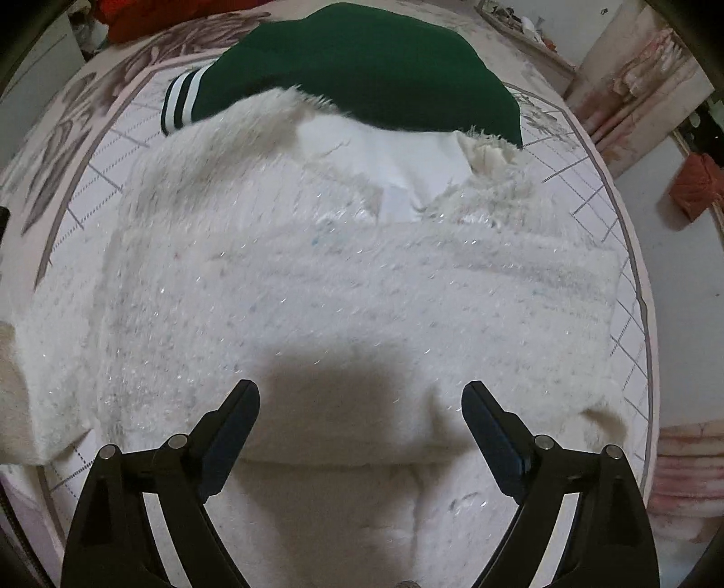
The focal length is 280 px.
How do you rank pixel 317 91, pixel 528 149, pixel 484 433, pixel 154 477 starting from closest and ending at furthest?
pixel 154 477, pixel 484 433, pixel 317 91, pixel 528 149

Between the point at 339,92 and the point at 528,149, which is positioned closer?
the point at 339,92

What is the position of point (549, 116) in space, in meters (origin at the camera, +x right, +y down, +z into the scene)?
(0.365, -0.379, 0.350)

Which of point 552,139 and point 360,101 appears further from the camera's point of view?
point 552,139

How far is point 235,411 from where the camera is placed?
3.38 inches

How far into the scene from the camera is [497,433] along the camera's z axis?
7.8 cm

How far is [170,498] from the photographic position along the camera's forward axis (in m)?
0.041

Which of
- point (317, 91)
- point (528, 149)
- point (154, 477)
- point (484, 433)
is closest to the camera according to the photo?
point (154, 477)

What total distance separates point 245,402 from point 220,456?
0.026 meters

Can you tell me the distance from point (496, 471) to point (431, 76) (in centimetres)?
31.4

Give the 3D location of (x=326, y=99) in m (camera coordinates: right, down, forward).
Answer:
(-0.036, -0.196, 0.203)

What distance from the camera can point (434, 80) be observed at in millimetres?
201

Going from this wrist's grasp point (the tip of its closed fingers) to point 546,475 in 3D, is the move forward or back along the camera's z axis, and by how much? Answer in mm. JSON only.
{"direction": "back", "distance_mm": 78}

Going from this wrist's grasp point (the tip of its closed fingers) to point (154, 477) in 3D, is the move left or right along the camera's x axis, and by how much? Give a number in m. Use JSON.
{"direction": "left", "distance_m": 0.055}

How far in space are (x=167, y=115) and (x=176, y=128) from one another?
2.4 cm

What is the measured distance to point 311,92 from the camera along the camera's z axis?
19.5 centimetres

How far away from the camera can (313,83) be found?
0.619 ft

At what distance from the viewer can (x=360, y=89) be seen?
199mm

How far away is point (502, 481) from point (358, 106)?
0.292 m

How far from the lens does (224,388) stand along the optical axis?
14.3cm

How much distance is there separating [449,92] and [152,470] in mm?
343

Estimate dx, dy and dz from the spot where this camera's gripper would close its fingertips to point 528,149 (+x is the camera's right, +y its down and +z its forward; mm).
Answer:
(234, -263, 165)

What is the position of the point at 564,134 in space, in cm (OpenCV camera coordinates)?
(37.7, -32.9, 33.9)

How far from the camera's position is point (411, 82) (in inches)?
7.82

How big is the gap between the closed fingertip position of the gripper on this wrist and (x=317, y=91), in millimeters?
250

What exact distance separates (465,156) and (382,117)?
0.291ft

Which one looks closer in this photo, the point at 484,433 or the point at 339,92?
the point at 484,433
